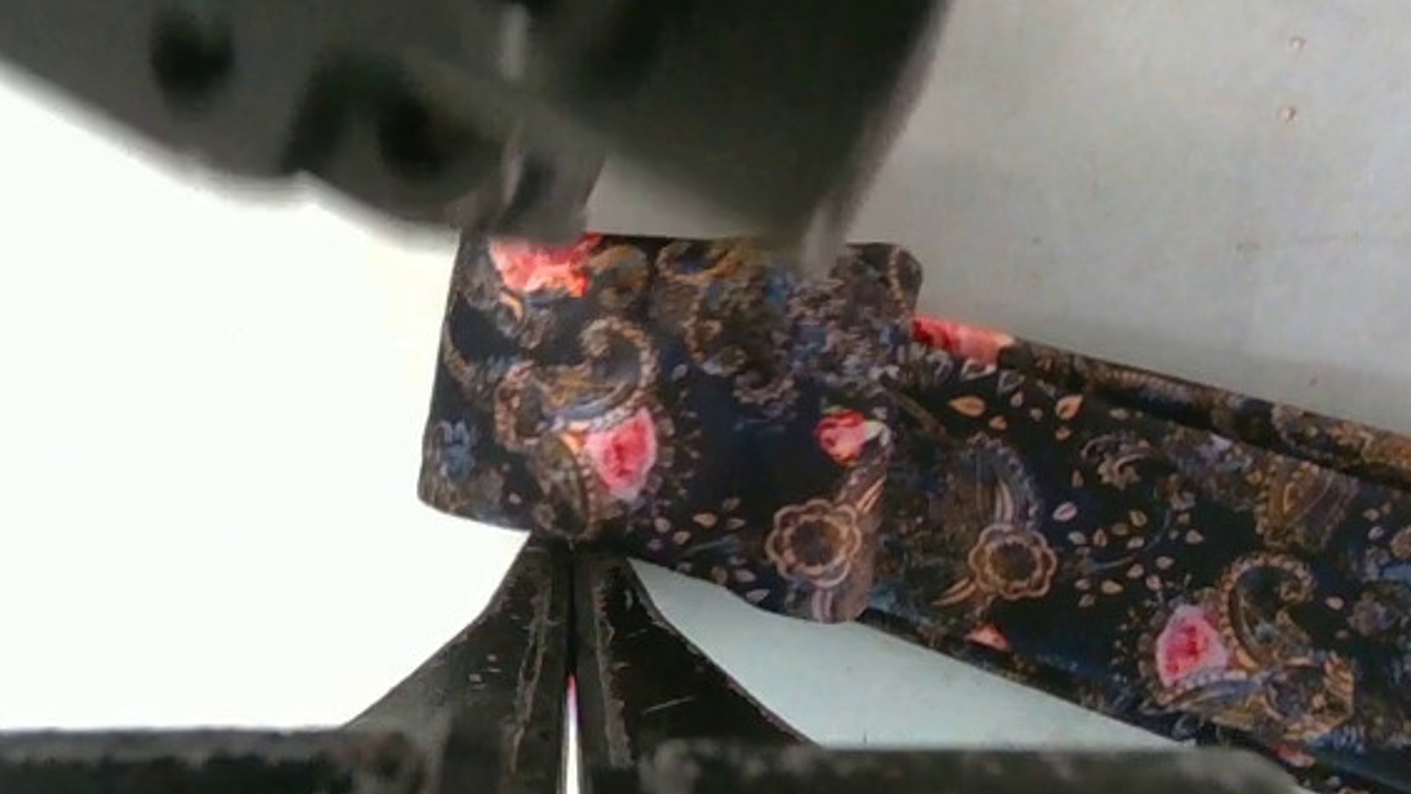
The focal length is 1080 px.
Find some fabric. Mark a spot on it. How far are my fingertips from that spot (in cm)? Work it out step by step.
Where the fingertips would meet: pixel (570, 558), depth ≈ 14.9 cm
Fabric: pixel (1319, 590), depth ≈ 12.2 cm
Forward = object depth - fingertip depth = 12.2 - 14.9 = -2.7 cm
Right of the fingertips ≈ 8.6 cm
Down from the fingertips ≈ 0.1 cm
Straight-line distance = sqrt(forward^2 + right^2 + down^2) = sqrt((-2.7)^2 + 8.6^2 + 0.1^2) = 9.0 cm
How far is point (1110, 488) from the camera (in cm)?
12.8
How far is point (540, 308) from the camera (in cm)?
11.8
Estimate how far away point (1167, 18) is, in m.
0.131
